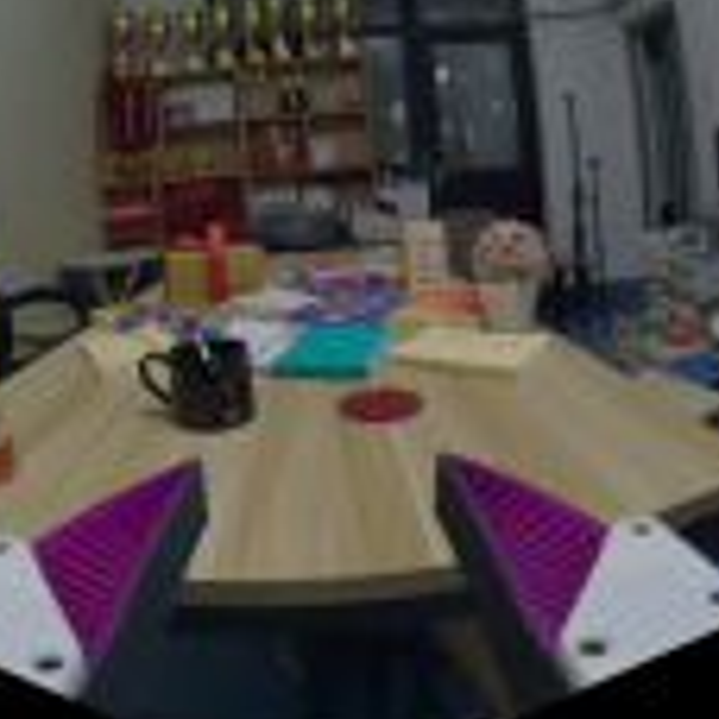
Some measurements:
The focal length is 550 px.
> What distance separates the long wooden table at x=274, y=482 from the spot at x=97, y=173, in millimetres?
3402 millimetres
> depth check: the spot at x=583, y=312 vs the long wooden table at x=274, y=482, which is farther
the spot at x=583, y=312
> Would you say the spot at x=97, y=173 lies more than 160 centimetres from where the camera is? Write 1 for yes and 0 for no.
1
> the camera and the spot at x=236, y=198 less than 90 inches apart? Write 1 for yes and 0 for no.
0
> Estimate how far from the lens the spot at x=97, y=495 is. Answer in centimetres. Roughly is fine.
41 centimetres
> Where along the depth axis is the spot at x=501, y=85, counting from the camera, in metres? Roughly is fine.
3.52 metres
